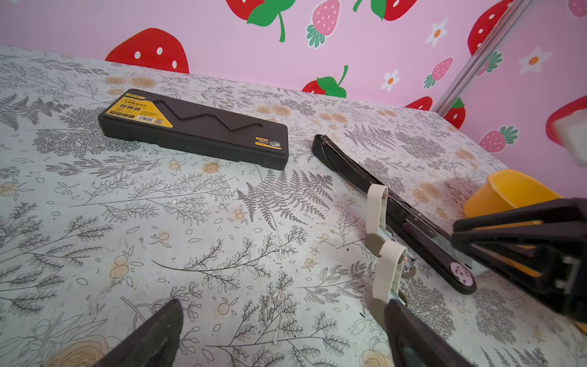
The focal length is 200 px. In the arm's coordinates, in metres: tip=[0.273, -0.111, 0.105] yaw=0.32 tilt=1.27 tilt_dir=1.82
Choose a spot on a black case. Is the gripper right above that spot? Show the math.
Black case: pixel (211, 131)
Spot straight below the gripper: (254, 355)
Error right in the image ~ -0.089 m
Error up in the image ~ 0.233 m
Image right, in the arm's axes = (cos(yaw), sin(yaw)) = (cos(0.32), sin(0.32)) = (0.949, 0.315)
Image up, in the arm's axes = (-sin(yaw), cos(yaw)) = (-0.315, 0.949)
Move = error right * image right + error up * image up = -0.089 * (0.949, 0.315) + 0.233 * (-0.315, 0.949) = (-0.158, 0.193) m
Goal = tip + move = (0.273, -0.111) + (-0.158, 0.193) = (0.115, 0.082) m
Distance to move = sqrt((-0.158)**2 + 0.193**2) = 0.249 m
Lined up (within 0.02 m)? 0.249 >= 0.02, so no
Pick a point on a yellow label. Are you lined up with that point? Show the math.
Yellow label: pixel (141, 111)
Spot straight below the gripper: (254, 355)
Error right in the image ~ -0.183 m
Error up in the image ~ 0.242 m
Image right, in the arm's axes = (cos(yaw), sin(yaw)) = (cos(0.32), sin(0.32)) = (0.949, 0.315)
Image up, in the arm's axes = (-sin(yaw), cos(yaw)) = (-0.315, 0.949)
Move = error right * image right + error up * image up = -0.183 * (0.949, 0.315) + 0.242 * (-0.315, 0.949) = (-0.250, 0.172) m
Goal = tip + move = (0.273, -0.111) + (-0.250, 0.172) = (0.023, 0.061) m
Distance to move = sqrt((-0.250)**2 + 0.172**2) = 0.303 m
Lined up (within 0.02 m)? 0.303 >= 0.02, so no
